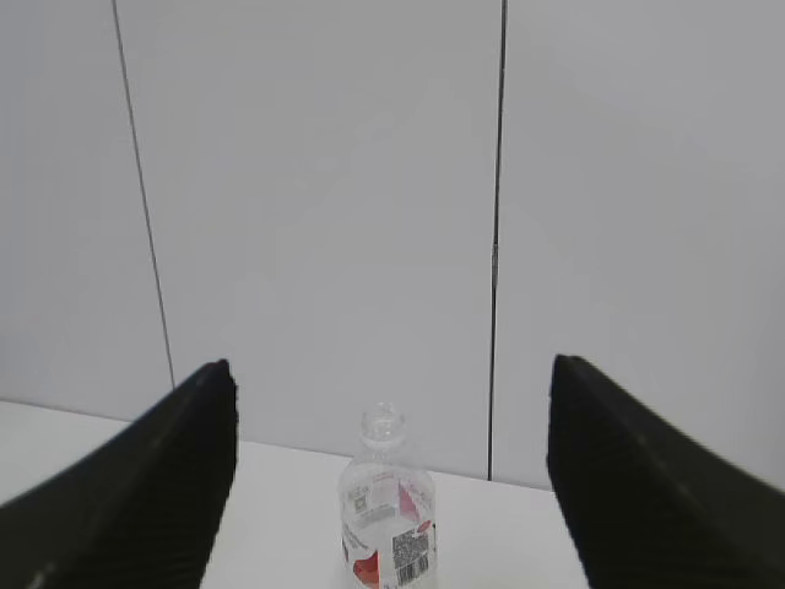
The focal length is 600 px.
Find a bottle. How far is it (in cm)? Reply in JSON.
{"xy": [386, 511], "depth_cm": 39.8}
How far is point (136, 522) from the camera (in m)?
0.079
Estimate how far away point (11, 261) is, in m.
0.745
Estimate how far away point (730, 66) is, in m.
0.462
